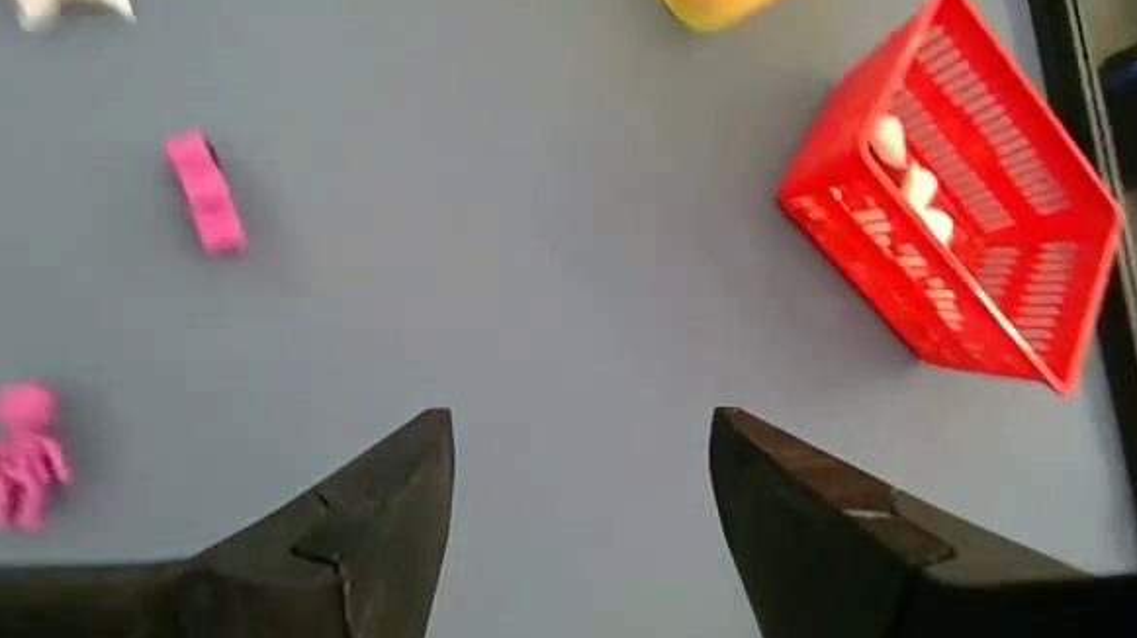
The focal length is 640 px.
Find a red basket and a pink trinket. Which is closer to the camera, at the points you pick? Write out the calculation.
Red basket: at (981, 147), depth ≈ 30.9 cm
Pink trinket: at (188, 151), depth ≈ 17.7 cm
Comparison: 17.7 < 30.9
Answer: pink trinket
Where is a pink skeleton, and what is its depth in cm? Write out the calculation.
Pixel: (18, 466)
Edge pixels: (20, 384), (20, 527)
Span in the image = 527 − 384 = 143 px
Real span ≈ 3.5 cm
Distance = focal length × real span ÷ span in the image = 640 × 3.5 ÷ 143 = 15.7 cm
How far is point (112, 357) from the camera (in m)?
0.173
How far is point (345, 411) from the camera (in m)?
0.197
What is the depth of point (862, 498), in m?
0.072
